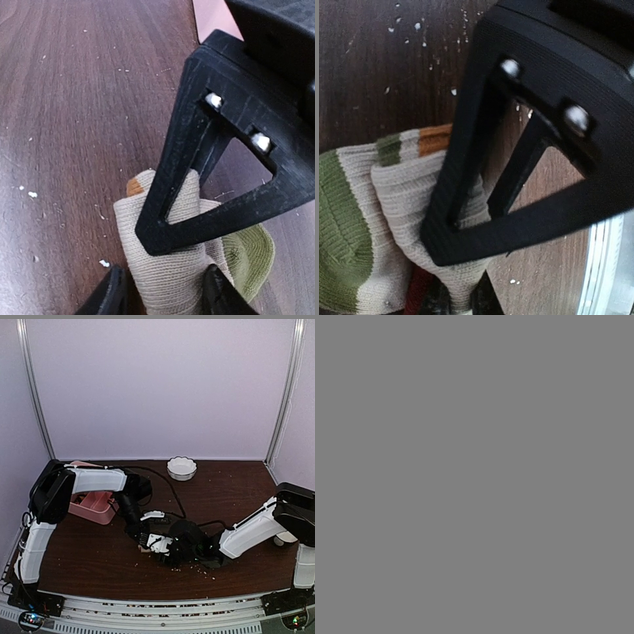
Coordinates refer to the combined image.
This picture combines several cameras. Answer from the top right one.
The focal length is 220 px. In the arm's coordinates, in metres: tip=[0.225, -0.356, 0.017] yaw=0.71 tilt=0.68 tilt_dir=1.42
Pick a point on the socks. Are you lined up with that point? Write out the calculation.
Socks: pixel (328, 223)
Going straight down, the gripper lands at: (443, 265)
Offset right in the image ≈ -0.053 m
Offset up in the image ≈ 0.030 m
Image right, in the arm's axes = (cos(yaw), sin(yaw)) = (cos(0.71), sin(0.71)) = (0.758, 0.652)
Image up, in the arm's axes = (-sin(yaw), cos(yaw)) = (-0.652, 0.758)
Move = offset right · image right + offset up · image up = -0.053 · (0.758, 0.652) + 0.030 · (-0.652, 0.758) = (-0.060, -0.012) m
New position = tip + move = (0.225, -0.356) + (-0.060, -0.012) = (0.165, -0.368) m
Distance to move = √((-0.060)² + (-0.012)²) = 0.061 m
Lined up (within 0.02 m)? 0.061 ≥ 0.02, so no
